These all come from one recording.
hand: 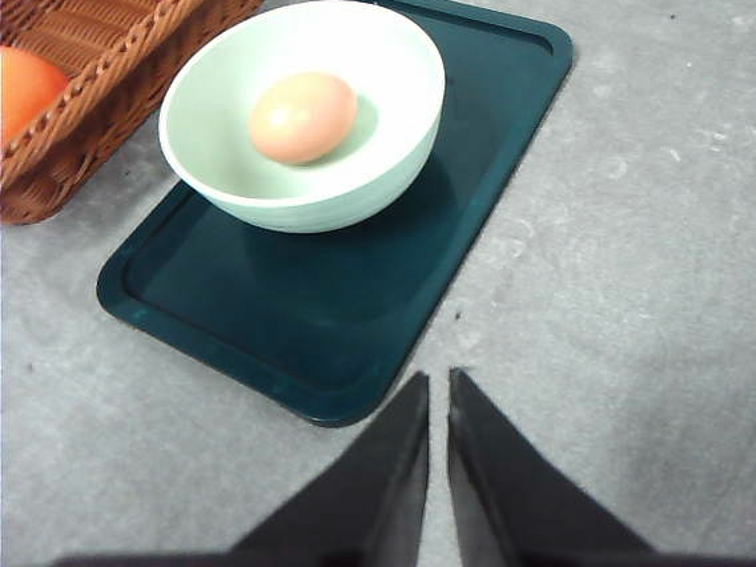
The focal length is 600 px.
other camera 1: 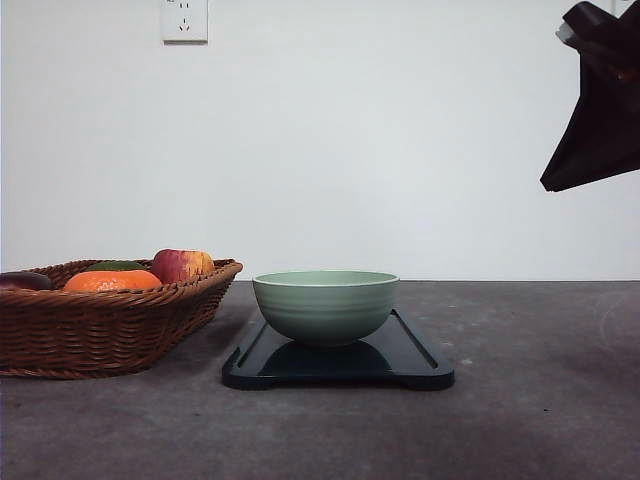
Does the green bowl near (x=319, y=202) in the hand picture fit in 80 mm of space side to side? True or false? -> false
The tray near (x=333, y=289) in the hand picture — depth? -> 290 mm
